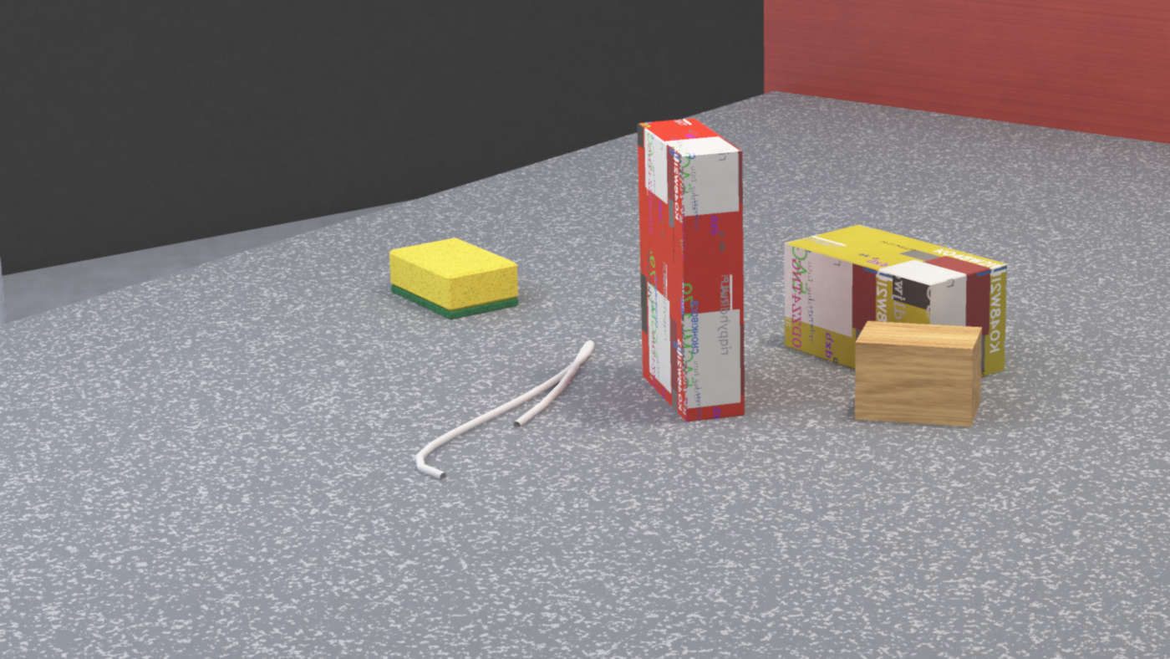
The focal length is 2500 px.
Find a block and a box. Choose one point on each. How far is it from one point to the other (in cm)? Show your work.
Block: at (918, 373), depth: about 152.3 cm
Box: at (692, 268), depth: about 151.8 cm
Difference in the image plane: about 15.2 cm
Depth difference = 152.3 - 151.8 = 0.5 cm
Straight-line distance = sqrt(difference in the image plane^2 + depth difference^2) = sqrt(15.2^2 + 0.5^2) = 15.2 cm
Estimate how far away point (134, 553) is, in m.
1.37
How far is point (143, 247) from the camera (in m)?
4.97
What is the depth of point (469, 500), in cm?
142.9
